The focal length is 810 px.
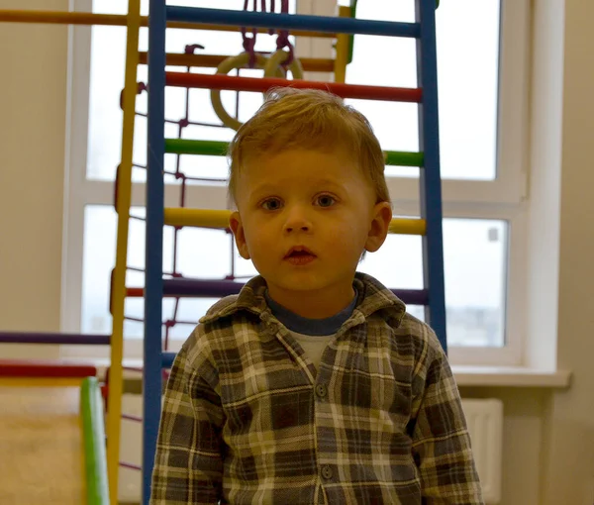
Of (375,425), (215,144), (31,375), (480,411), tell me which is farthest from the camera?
(480,411)

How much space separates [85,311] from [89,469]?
119 cm

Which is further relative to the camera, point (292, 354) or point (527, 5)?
point (527, 5)

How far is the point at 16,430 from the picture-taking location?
169 centimetres

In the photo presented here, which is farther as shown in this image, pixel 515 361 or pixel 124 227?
pixel 515 361

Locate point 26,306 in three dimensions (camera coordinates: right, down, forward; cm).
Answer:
(-79, 16, 239)

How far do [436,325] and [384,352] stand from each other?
544mm

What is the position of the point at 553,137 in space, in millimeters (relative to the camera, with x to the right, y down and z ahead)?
(797, -358, 2525)

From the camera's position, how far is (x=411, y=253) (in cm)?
270

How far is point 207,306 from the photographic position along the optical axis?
2584mm

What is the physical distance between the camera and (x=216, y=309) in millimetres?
1030

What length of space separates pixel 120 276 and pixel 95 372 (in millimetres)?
441

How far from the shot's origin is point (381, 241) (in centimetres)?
106

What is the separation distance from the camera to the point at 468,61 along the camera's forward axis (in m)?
2.77

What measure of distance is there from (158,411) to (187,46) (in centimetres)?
86

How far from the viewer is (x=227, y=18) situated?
154 cm

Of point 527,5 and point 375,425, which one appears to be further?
point 527,5

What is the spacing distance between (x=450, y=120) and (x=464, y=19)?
13.6 inches

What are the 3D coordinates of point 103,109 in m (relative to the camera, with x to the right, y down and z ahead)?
(-0.62, -0.46, 2.62)

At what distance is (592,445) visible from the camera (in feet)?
8.12

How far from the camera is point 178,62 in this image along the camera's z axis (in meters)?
1.84

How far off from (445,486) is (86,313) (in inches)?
71.7

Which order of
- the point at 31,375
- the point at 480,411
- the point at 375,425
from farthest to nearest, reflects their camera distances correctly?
the point at 480,411 > the point at 31,375 > the point at 375,425
